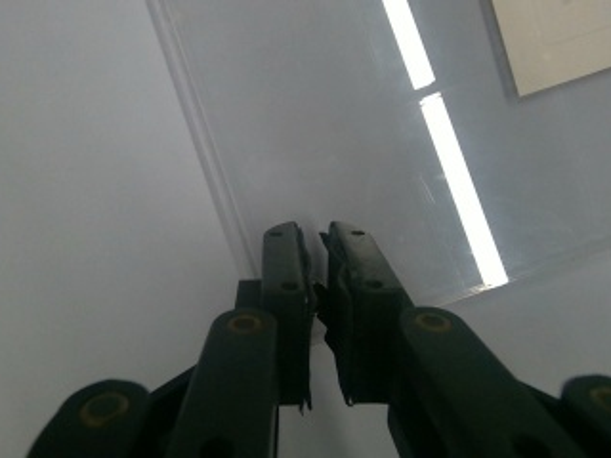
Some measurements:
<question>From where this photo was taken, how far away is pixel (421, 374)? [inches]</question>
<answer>The depth is 2.5in.</answer>
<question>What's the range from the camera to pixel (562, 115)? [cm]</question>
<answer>12.4cm from the camera.</answer>
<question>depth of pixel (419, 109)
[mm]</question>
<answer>I'd say 120mm.</answer>
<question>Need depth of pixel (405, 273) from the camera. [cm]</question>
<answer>The depth is 12.4cm.</answer>
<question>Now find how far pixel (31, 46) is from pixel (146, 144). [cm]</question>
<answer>approx 4.1cm</answer>
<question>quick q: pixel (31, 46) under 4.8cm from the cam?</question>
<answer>no</answer>
